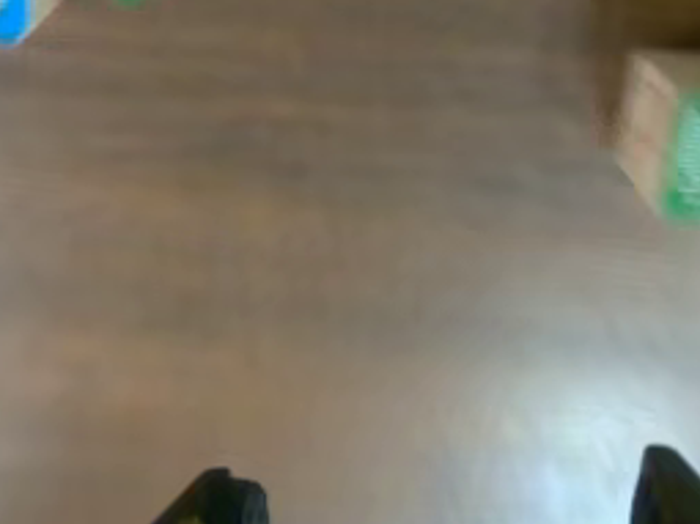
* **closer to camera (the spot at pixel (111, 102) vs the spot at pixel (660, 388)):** The spot at pixel (111, 102)
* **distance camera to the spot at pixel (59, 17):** 20.8 cm
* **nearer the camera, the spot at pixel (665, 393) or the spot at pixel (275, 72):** The spot at pixel (275, 72)
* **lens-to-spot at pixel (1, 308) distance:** 24.6 cm
